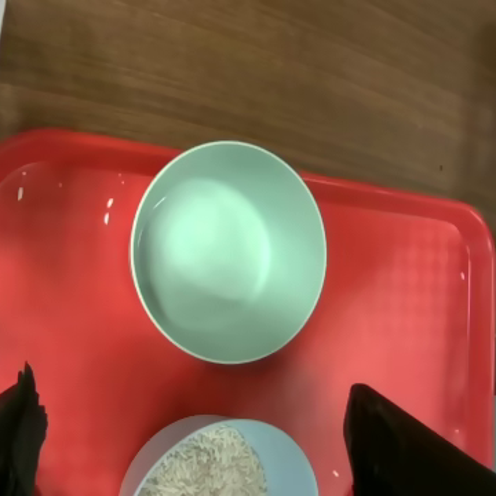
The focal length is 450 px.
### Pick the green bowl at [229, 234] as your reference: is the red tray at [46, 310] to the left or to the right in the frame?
left

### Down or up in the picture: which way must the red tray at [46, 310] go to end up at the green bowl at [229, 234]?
up

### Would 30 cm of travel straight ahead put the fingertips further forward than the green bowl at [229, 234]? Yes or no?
yes

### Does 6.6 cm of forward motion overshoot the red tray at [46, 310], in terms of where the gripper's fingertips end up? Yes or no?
no

